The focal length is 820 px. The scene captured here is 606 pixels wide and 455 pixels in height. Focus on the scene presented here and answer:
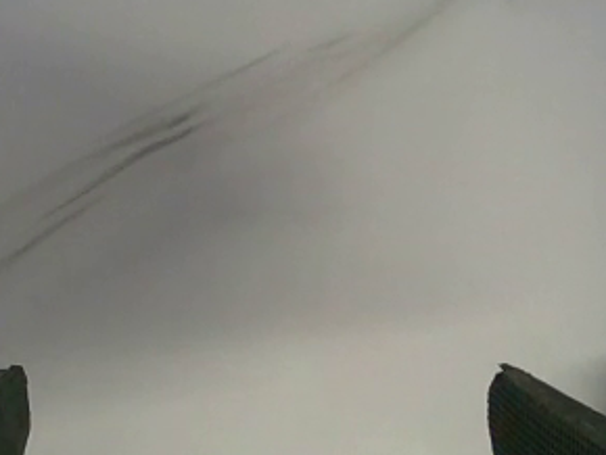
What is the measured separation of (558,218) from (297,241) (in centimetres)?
7.9

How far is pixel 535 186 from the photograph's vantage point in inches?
8.97

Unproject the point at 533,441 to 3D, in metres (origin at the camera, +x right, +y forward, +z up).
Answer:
(0.035, 0.123, -0.032)

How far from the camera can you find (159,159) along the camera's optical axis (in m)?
0.19

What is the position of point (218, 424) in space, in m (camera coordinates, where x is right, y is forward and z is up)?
(-0.020, 0.189, -0.046)

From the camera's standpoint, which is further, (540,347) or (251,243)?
(540,347)

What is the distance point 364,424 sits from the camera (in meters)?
0.20

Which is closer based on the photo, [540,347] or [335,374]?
[335,374]

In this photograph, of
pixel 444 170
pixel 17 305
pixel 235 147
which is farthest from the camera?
pixel 444 170

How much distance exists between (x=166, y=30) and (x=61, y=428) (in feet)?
0.30

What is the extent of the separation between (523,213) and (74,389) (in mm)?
127

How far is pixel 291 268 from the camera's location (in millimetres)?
198

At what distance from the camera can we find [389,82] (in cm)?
21.0

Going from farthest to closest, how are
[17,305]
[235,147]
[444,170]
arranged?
[444,170] → [235,147] → [17,305]

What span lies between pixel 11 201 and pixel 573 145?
151 mm

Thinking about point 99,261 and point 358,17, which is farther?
point 358,17

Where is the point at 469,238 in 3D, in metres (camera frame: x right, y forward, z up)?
(0.044, 0.219, -0.003)

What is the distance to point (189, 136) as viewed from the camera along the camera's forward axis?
0.620ft

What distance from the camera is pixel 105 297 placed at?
0.18 meters

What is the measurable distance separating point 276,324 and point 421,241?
0.04m

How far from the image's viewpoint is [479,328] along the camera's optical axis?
0.719ft

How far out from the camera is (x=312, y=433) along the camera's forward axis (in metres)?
0.20

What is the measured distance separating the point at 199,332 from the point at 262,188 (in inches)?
1.47
